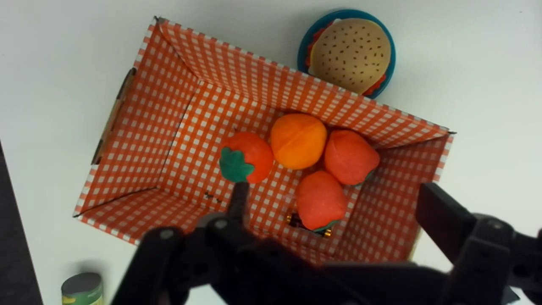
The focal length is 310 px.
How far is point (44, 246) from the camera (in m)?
0.423
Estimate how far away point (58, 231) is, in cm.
41.6
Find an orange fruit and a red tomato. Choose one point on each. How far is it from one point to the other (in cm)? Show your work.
Orange fruit: pixel (298, 140), depth ≈ 30.1 cm
Red tomato: pixel (258, 154), depth ≈ 29.5 cm
Gap across the image ≈ 4.1 cm
Depth gap = 30.1 - 29.5 = 0.6 cm
Straight-line distance = √(gap across the image² + depth gap²) = √(4.1² + 0.6²) = 4.1 cm
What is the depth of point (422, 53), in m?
0.329
